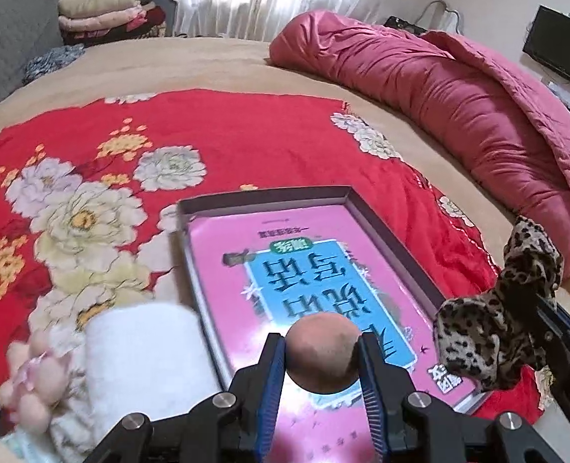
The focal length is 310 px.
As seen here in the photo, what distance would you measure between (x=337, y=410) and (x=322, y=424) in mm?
18

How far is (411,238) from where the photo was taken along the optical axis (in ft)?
1.23

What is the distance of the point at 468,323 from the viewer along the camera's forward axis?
13.5cm

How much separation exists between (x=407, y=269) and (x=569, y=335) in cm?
23.7

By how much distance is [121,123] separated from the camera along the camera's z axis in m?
0.49

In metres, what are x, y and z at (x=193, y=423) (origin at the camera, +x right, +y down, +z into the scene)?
(-0.025, 0.048, 0.065)

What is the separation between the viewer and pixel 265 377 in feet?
0.28

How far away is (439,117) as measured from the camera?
27.70 inches

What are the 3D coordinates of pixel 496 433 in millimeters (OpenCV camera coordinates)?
(52, 50, 51)

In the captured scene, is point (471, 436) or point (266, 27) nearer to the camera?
point (471, 436)

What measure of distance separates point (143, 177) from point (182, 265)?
0.18 metres

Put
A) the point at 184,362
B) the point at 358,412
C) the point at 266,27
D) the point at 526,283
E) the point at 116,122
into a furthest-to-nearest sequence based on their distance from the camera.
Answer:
the point at 266,27 → the point at 116,122 → the point at 358,412 → the point at 184,362 → the point at 526,283

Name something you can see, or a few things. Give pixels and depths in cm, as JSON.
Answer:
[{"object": "tray", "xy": [276, 198], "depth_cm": 36.7}, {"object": "ball", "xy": [321, 354], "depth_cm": 11.0}]

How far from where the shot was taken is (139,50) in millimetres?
1074

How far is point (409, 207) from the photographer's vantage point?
44.1 cm

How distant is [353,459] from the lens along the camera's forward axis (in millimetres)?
174

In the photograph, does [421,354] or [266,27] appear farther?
[266,27]

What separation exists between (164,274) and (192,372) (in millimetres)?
140
